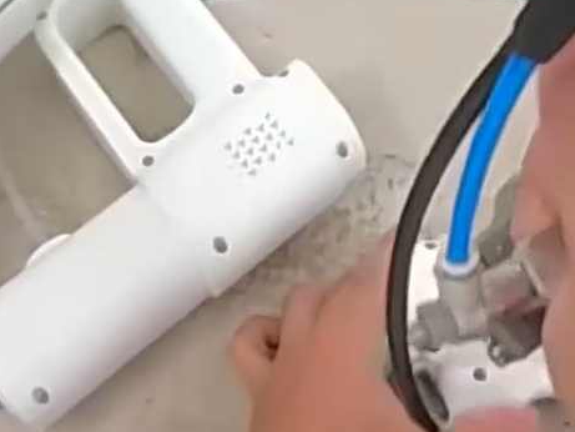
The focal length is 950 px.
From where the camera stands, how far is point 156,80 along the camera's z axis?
1.737 feet

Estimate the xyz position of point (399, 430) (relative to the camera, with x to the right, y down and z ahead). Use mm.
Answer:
(48, 92, 412)

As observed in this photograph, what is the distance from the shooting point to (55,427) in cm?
46.0

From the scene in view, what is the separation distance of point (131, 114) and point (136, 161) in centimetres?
5.4

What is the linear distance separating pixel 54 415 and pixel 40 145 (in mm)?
163

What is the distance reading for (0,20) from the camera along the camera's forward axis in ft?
1.46

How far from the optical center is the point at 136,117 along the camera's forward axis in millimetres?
508

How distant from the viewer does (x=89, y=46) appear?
535 mm

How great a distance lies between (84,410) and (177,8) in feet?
0.69

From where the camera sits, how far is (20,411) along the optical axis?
0.42 m

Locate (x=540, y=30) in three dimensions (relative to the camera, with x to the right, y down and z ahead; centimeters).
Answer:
(3.6, -2.7, 13.6)

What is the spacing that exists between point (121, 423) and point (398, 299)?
1.040 feet

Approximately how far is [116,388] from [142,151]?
11.8cm

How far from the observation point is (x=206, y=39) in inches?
18.96

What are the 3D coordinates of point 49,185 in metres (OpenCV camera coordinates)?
(-0.131, -0.017, 0.516)

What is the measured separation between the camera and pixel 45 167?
0.52 m

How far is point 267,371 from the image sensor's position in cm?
45.9
